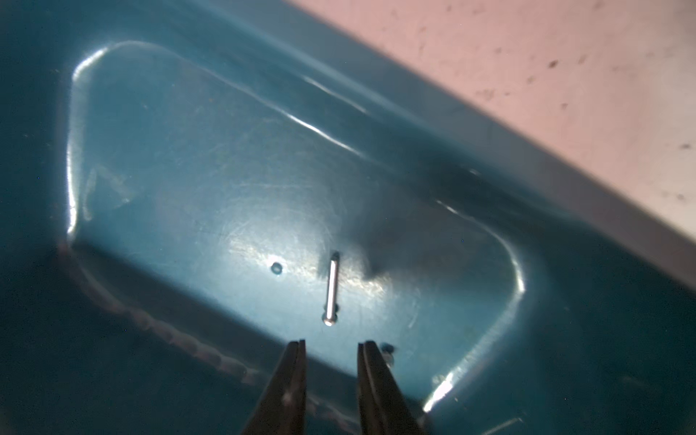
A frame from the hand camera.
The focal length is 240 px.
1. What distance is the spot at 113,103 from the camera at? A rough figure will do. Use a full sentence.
Looking through the camera, the spot at 113,103 is about 11 cm away.
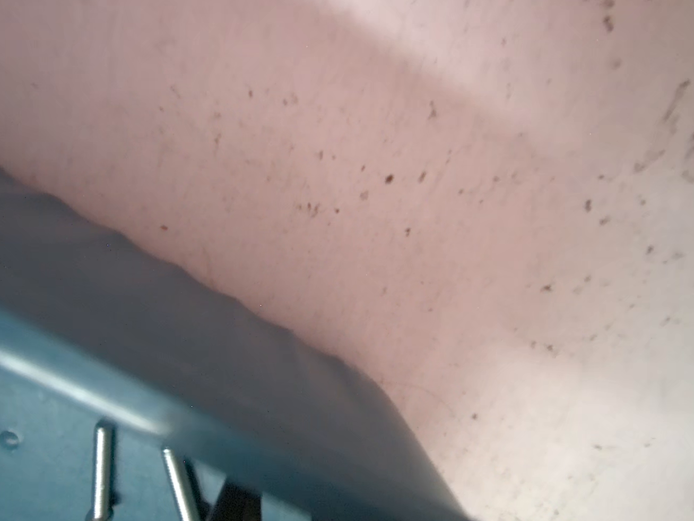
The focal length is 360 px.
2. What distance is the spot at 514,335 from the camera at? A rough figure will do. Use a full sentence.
Looking through the camera, the spot at 514,335 is about 11 cm away.
